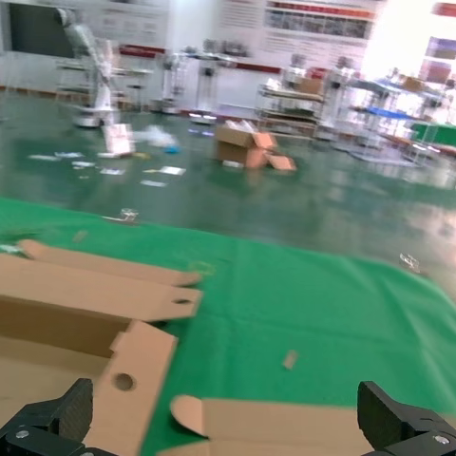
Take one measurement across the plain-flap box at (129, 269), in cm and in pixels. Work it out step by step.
Real size ≈ 29.8 cm
Edges: (20, 247), (198, 283)
Size in the image = √((198 - 20)² + (283 - 247)²) = 182 px
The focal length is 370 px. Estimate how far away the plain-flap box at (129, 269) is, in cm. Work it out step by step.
Distance from the camera = focal length · real size / size in the image = 370 · 29.8 / 182 = 60.6 cm
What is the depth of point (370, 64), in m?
5.217
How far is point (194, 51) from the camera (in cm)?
546.8
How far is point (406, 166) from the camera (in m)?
4.883
